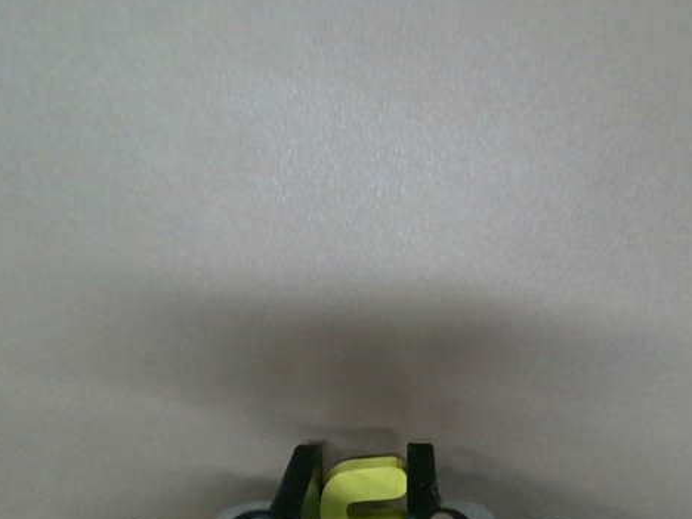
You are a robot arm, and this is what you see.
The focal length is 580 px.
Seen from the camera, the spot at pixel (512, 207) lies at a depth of 0.160 m.
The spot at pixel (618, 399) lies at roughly 0.159 m from the camera.
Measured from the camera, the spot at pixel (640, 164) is 0.157 m away.
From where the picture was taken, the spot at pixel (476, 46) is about 0.159 m away.
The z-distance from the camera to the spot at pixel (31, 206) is 0.169 m.
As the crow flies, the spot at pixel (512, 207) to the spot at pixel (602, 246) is 0.028 m.
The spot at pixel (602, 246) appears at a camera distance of 0.158 m.
